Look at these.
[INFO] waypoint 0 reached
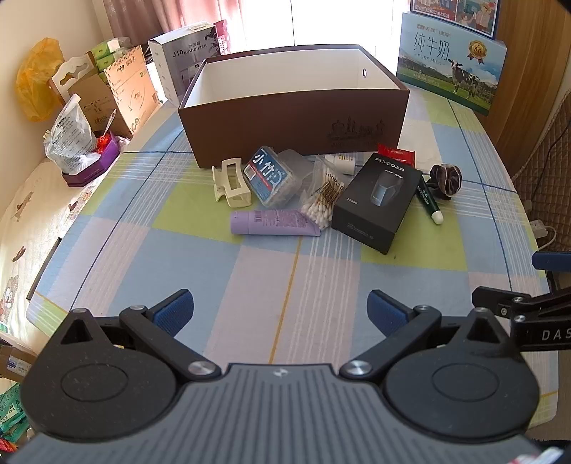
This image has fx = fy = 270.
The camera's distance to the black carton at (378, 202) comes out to 29.9 cm.
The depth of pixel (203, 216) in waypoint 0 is 36.6 cm.
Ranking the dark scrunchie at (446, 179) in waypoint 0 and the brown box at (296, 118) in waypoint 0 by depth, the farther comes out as the brown box.
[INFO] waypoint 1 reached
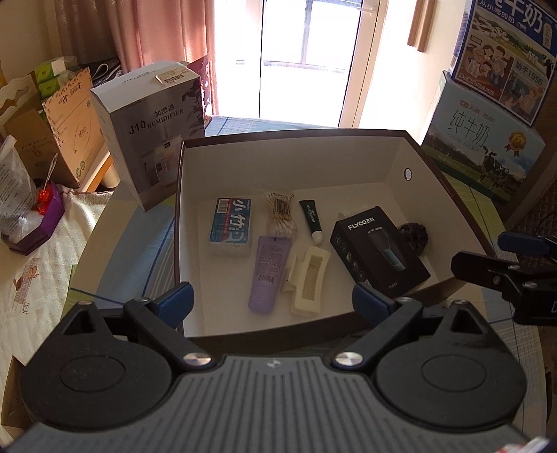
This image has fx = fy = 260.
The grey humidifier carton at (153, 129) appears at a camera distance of 30.1 cm.
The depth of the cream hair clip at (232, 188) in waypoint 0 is 36.5 cm.
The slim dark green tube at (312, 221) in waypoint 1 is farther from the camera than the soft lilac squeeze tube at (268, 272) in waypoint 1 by 6.9 cm.
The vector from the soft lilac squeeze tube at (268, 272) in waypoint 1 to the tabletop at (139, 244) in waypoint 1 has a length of 19.5 cm.
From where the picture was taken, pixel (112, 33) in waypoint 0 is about 125.9 cm away.
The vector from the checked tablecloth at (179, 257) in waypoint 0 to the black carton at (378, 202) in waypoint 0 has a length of 25.9 cm.
